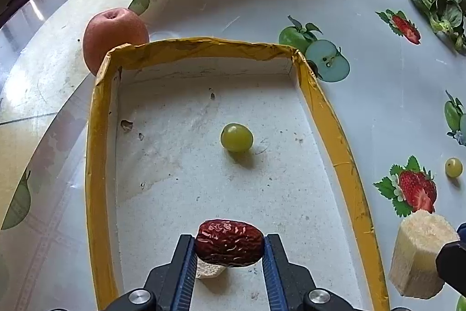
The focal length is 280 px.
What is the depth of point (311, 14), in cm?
31.5
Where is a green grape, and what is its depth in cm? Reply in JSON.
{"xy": [454, 167], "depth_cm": 26.0}
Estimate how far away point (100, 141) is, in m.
0.19
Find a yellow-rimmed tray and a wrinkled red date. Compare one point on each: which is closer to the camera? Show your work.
Yellow-rimmed tray: pixel (339, 149), depth ≈ 22.1 cm
Wrinkled red date: pixel (230, 242), depth ≈ 11.2 cm
Comparison: 11.2 < 22.1
Answer: wrinkled red date
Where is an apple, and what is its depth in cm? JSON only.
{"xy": [114, 36], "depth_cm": 22.1}
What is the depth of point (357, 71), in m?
0.30
